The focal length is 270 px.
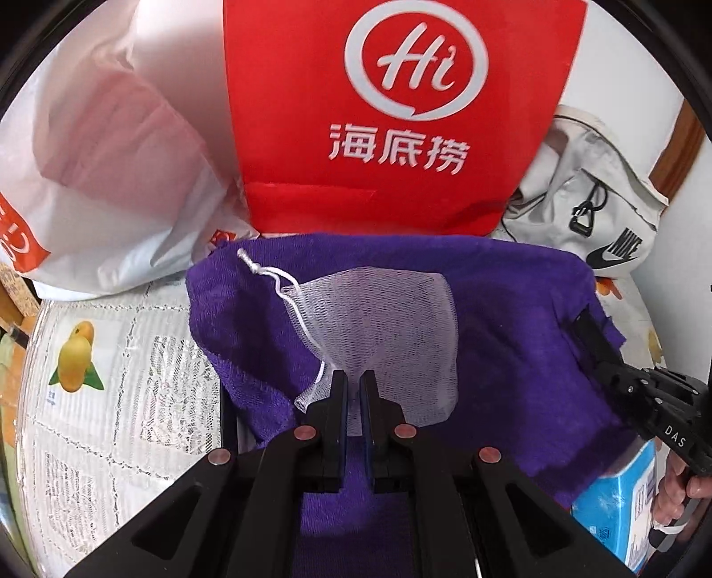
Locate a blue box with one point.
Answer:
(623, 511)

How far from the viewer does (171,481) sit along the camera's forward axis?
116mm

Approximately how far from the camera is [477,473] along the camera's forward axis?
0.189ft

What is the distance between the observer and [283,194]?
19.1 centimetres

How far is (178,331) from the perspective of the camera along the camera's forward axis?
0.169 m

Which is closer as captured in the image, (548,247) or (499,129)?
(499,129)

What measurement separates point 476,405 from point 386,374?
8.4cm

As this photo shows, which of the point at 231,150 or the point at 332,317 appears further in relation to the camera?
the point at 231,150

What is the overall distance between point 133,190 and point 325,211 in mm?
143

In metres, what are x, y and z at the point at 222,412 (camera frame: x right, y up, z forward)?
(-0.064, -0.051, 0.118)

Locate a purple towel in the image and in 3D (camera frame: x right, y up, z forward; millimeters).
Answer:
[512, 338], at (130, -24, 193)

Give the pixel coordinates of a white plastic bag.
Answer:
[103,178]

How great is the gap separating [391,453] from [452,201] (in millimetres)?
192

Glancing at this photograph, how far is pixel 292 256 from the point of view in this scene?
17.6cm

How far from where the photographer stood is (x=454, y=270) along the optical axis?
206mm

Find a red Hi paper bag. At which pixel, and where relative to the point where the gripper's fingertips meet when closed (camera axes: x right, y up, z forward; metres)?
[392,111], offset (0.025, 0.156, 0.004)

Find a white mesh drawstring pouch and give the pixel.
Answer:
(383, 329)

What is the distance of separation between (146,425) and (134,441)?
16mm

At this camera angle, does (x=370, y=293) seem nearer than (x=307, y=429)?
No

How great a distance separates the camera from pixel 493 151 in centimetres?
15.6

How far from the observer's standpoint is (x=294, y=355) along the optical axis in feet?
0.554

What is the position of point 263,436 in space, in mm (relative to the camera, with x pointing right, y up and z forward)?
(-47, -69, 130)
